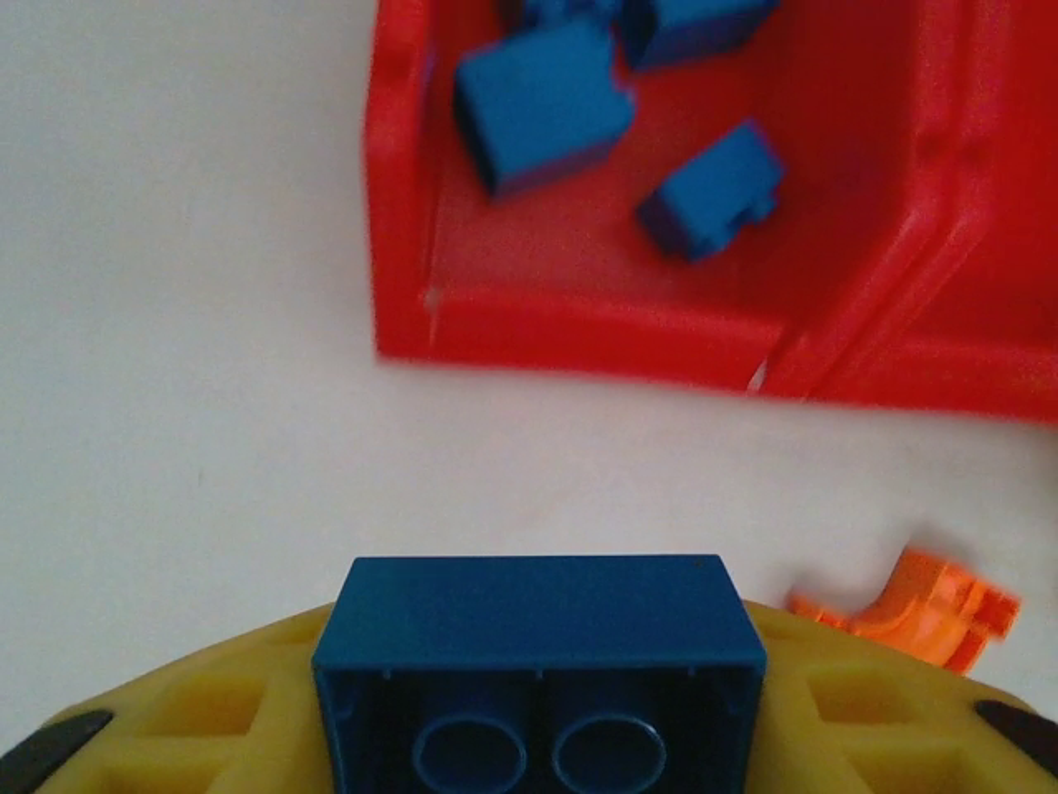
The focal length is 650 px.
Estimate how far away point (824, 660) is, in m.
0.071
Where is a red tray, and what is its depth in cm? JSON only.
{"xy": [898, 282], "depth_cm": 14.7}
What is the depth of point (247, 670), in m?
0.071
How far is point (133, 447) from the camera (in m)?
0.190
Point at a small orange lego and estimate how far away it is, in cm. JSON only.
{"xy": [938, 612], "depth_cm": 20.9}
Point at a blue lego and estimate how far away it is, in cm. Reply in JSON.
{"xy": [471, 674], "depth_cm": 7.1}
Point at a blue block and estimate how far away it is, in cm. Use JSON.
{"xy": [721, 191], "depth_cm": 17.4}
